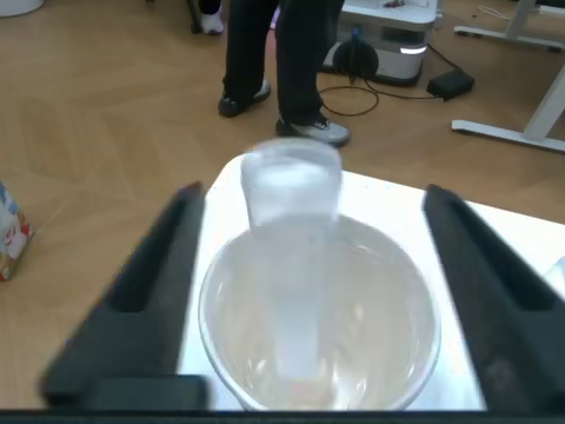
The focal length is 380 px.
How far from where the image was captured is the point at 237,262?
0.427 ft

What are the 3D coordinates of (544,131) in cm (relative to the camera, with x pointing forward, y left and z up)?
(140.1, -97.7, 30.1)

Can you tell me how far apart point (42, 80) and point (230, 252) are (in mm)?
1936

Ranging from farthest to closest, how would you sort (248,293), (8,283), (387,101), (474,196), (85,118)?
(387,101)
(85,118)
(474,196)
(8,283)
(248,293)

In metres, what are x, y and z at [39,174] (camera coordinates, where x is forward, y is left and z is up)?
(1.271, 0.816, 0.124)

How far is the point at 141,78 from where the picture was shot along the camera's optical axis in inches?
66.68

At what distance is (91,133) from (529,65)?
6.806 feet

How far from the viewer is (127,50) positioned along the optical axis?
73.33 inches

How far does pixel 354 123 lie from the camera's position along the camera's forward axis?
1523mm

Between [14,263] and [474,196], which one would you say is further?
[474,196]

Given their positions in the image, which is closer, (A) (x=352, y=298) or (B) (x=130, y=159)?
(A) (x=352, y=298)

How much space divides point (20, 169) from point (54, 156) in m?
0.113

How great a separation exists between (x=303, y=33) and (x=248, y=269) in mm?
1116

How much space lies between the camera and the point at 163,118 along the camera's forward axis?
1504mm

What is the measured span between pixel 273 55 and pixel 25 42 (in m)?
1.232

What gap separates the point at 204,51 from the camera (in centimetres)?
187.1

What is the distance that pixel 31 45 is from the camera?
6.108 ft

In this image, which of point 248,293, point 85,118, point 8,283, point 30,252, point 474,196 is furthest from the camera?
point 85,118

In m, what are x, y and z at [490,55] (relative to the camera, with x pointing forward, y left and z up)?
(1.954, -1.081, 0.811)

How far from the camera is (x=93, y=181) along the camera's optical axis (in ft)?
4.131

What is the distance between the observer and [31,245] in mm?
1074

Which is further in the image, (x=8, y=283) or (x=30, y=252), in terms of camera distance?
(x=30, y=252)

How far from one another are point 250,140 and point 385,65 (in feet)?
2.395
